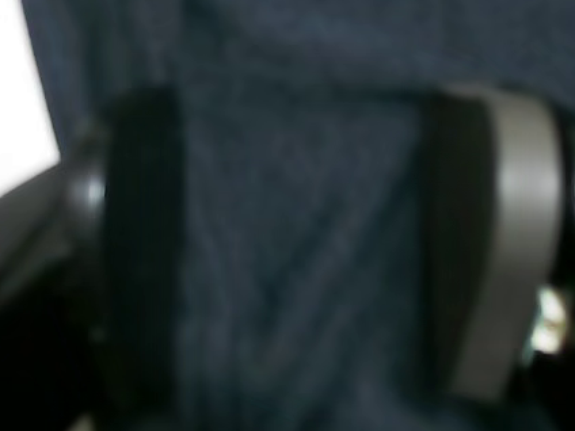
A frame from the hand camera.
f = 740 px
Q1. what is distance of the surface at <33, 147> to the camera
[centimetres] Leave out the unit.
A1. 12.6

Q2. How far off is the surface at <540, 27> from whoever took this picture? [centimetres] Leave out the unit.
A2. 11.5

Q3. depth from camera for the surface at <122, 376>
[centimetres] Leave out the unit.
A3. 9.8

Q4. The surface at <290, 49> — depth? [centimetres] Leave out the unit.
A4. 11.1

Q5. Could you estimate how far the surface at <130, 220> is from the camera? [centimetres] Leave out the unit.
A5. 9.6

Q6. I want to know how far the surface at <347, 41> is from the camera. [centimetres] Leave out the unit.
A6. 11.1

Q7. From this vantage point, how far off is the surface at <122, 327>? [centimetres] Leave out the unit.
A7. 9.5

